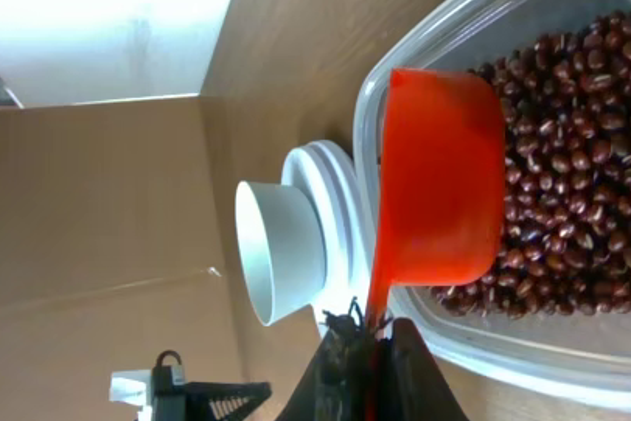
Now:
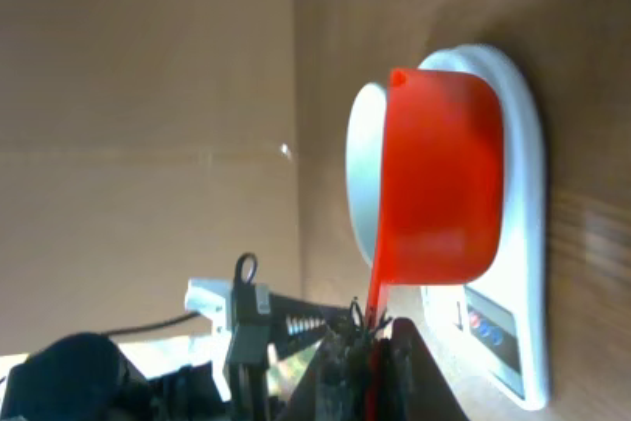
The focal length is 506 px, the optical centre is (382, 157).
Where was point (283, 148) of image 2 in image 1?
[211, 269]
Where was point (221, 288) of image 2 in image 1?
[142, 375]
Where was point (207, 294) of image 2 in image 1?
[129, 383]
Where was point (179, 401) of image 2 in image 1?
moved
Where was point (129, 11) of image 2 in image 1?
[46, 166]
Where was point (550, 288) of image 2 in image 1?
hidden
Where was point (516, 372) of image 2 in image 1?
hidden
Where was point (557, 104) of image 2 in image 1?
hidden
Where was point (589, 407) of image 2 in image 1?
hidden
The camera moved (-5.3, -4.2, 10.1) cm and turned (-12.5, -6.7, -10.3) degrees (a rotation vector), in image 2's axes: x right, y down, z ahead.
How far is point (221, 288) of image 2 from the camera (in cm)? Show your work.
Same point in image 1: (142, 375)
Lens distortion: small
Corrected for the turn = (142, 375) rotated by (12.5, 6.7, 10.3) degrees = (200, 211)
Shift in y = 211 − 288 = -77 px
Pixels from centre = 211 − 157 = 54 px
Depth = (focal length × move down − pixels from centre × move ahead) / shift = (506 × (-4.2) − 54 × 10.1) / (-77) = (-2125.2 − 545.4) / (-77) = -2670.6 / (-77) = 34.7 cm
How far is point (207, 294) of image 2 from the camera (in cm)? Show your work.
Same point in image 1: (129, 383)
Lens distortion: small
Corrected for the turn = (129, 383) rotated by (12.5, 6.7, 10.3) degrees = (189, 216)
Shift in y = 216 − 294 = -78 px
Pixels from centre = 216 − 157 = 59 px
Depth = (focal length × move down − pixels from centre × move ahead) / shift = (506 × (-4.2) − 59 × 10.1) / (-78) = (-2125.2 − 595.9) / (-78) = -2721.1 / (-78) = 34.9 cm
